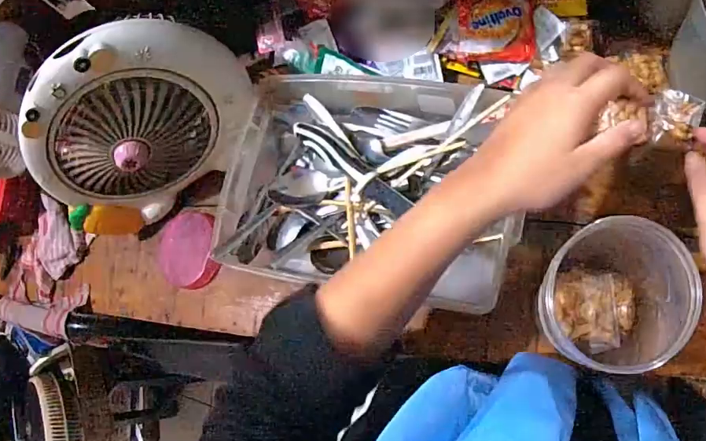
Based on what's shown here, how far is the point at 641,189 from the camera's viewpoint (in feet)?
1.384

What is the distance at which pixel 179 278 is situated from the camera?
575 mm

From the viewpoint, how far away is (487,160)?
281mm

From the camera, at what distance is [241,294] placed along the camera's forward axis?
0.544 metres

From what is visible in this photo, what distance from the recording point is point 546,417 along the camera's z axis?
0.250 meters

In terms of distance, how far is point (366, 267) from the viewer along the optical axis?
29.6 centimetres

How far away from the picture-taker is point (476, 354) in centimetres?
44.2
